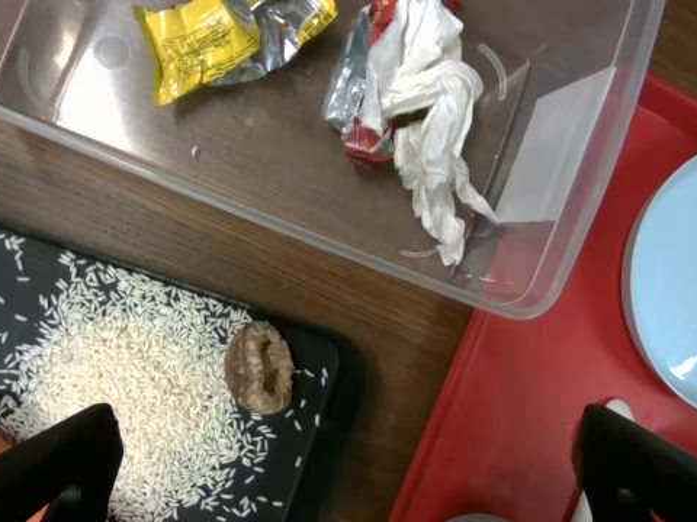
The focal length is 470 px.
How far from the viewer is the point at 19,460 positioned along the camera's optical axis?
69mm

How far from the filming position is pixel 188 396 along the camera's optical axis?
0.272m

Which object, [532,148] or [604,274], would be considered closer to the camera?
[532,148]

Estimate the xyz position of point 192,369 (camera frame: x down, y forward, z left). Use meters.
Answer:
(0.063, 0.273, 0.090)

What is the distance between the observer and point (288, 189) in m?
0.285

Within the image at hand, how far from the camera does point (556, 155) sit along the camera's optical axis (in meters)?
0.238

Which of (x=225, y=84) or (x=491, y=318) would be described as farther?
(x=491, y=318)

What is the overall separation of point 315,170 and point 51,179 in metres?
0.150

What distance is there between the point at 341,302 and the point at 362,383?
2.05 inches

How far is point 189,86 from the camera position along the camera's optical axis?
25.7 centimetres

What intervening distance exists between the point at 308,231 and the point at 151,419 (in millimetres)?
141

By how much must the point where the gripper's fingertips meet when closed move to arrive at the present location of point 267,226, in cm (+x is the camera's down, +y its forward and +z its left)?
(-5.3, 16.8, 4.5)

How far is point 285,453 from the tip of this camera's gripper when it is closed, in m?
0.208

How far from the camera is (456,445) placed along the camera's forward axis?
29.8 cm

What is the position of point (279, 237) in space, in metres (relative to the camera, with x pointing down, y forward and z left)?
(-0.014, 0.285, 0.041)

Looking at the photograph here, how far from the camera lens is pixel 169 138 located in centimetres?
27.5

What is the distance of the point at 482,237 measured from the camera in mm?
287

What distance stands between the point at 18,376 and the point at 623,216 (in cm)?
38.6

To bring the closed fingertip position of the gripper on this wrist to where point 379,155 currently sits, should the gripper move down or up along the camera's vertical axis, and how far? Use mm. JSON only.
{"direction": "up", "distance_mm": 92}

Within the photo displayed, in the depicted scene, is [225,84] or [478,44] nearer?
[225,84]

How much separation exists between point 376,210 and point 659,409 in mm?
239

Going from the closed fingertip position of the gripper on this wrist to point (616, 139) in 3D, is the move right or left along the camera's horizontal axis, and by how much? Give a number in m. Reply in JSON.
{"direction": "right", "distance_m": 0.121}

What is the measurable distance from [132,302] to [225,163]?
9.6 centimetres

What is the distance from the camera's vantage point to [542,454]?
0.306 metres

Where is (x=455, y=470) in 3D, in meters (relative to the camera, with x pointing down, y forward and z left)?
(0.134, 0.298, -0.068)
